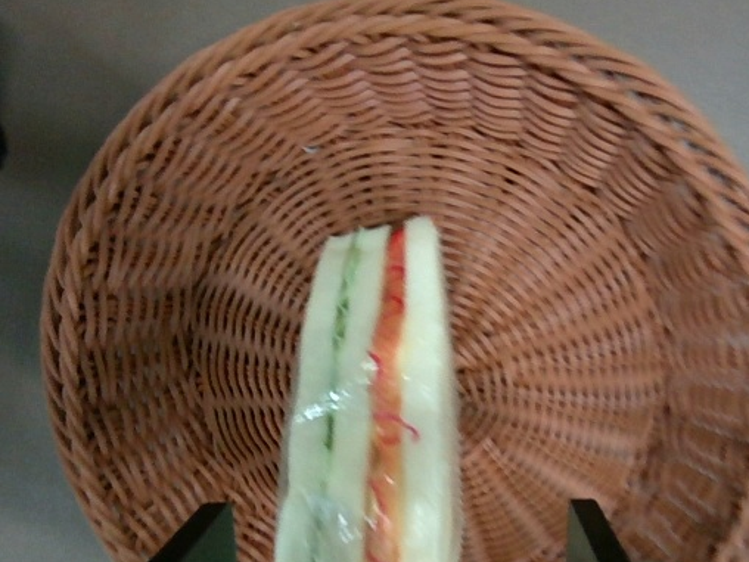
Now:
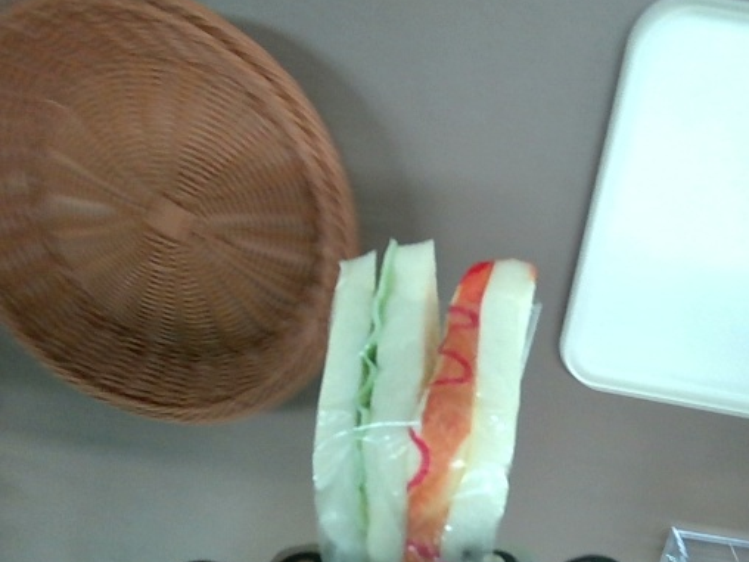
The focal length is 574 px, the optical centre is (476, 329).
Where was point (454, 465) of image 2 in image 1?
moved
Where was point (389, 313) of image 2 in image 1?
moved
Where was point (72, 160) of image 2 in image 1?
[295, 234]
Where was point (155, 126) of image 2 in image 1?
[462, 233]
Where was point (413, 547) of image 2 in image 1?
moved
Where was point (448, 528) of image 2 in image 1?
moved
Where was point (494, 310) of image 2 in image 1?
moved
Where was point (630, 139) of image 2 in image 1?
out of view
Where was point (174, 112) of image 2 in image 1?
[504, 226]
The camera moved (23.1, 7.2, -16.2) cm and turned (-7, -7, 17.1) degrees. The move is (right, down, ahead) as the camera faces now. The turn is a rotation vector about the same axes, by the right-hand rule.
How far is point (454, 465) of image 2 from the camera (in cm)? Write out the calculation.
Same point in image 1: it moved, so can't triangulate
Depth ~ 11.4 cm
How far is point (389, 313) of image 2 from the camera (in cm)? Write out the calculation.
Same point in image 1: it moved, so can't triangulate
Depth ~ 13.0 cm
